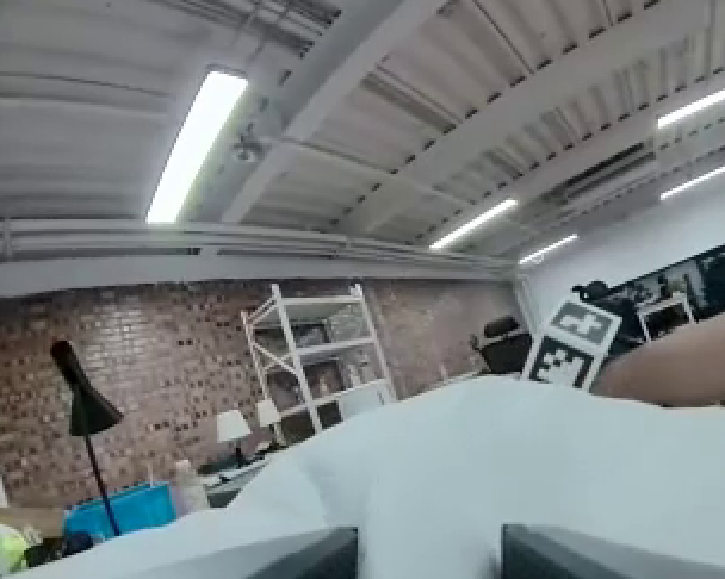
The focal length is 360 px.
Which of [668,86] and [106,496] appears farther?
[668,86]

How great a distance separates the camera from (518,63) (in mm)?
2539

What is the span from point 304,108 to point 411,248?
2621 mm

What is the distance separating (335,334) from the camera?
3882 mm

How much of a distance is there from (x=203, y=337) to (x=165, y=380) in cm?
49.5

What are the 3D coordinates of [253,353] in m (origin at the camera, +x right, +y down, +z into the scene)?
(-0.966, 0.548, 3.149)

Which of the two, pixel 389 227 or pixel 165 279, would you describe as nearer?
pixel 165 279

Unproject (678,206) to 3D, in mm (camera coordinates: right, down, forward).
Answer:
(4498, -1428, 4102)

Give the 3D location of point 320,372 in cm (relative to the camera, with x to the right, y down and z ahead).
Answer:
(-42.5, 81.5, 352.6)

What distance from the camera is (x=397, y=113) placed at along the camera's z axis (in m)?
2.872

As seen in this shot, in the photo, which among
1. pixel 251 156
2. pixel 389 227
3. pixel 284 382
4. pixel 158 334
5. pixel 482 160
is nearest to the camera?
pixel 251 156

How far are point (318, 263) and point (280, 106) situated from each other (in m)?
2.055

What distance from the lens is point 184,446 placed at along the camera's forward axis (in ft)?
8.219

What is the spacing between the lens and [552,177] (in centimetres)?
408.1

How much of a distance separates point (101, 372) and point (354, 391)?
2307mm

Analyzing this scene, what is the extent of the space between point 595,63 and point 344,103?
198.0 cm

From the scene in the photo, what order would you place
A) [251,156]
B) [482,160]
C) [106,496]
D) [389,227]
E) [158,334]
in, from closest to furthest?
[106,496] → [251,156] → [158,334] → [482,160] → [389,227]

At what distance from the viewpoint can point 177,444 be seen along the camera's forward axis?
2.484m

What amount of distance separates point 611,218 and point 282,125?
463.1cm

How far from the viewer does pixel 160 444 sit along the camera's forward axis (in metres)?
2.406

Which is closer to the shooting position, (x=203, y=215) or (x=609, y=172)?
(x=203, y=215)

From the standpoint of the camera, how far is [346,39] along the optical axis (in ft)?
6.143

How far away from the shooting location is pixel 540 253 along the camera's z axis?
15.829 feet
